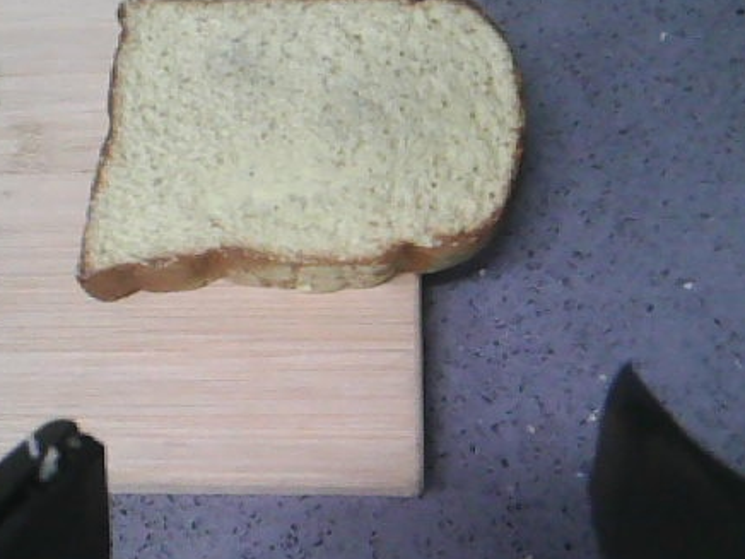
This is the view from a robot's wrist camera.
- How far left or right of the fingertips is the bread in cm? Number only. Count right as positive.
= -0.7
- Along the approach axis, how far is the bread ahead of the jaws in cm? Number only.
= 17.4
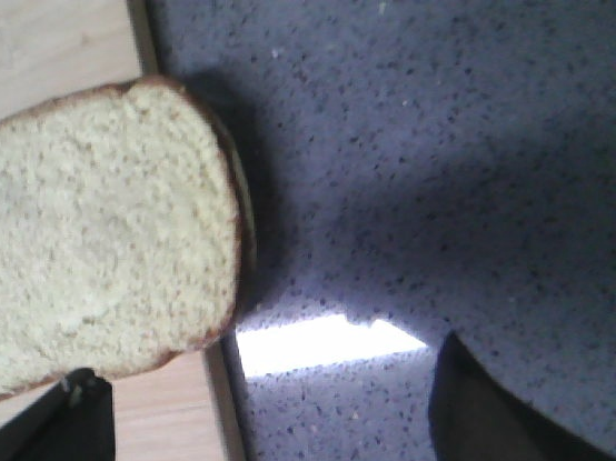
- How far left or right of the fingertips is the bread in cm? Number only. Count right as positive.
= -7.0
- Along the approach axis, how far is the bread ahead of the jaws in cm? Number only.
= 10.9
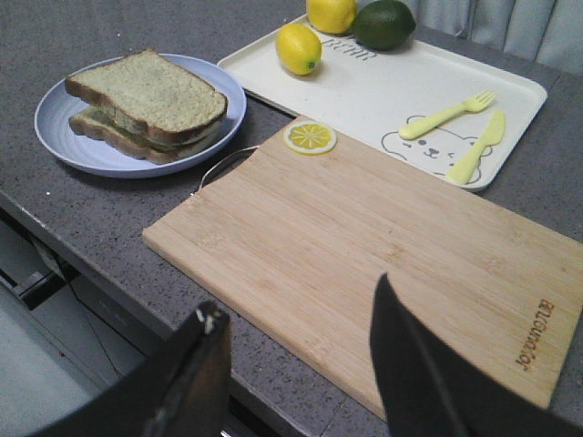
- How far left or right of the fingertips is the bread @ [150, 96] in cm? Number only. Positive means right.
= -14.8
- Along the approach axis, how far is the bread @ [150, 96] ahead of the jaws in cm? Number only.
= 37.7
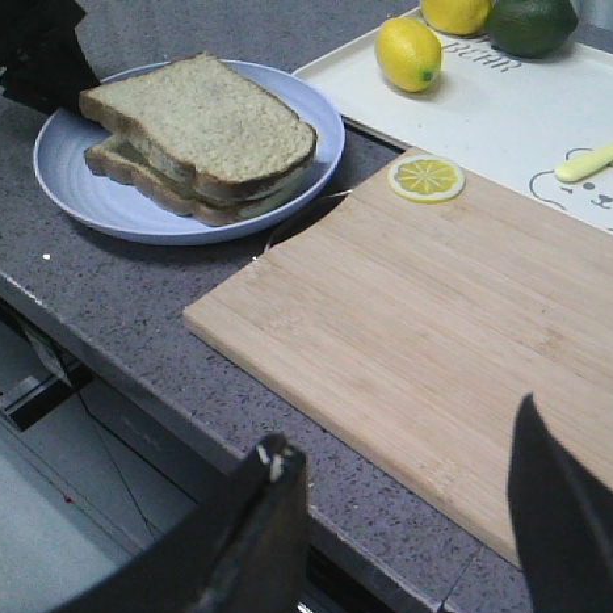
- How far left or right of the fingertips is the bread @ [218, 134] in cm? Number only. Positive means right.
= -12.6
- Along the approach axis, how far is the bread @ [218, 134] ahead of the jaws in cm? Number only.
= 36.5
